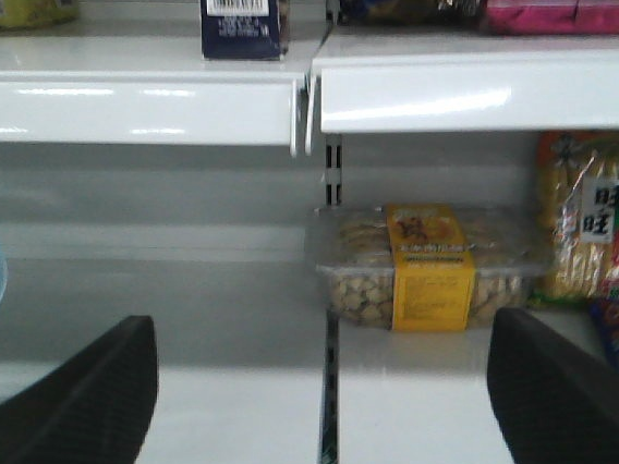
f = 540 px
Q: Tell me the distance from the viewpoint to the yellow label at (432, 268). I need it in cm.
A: 50.3 centimetres
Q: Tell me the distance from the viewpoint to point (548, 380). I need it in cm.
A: 9.6 centimetres
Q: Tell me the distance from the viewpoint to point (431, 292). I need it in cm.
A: 51.7 centimetres
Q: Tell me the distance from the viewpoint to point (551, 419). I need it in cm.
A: 9.5 centimetres
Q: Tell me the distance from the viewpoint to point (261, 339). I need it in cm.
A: 56.5 centimetres
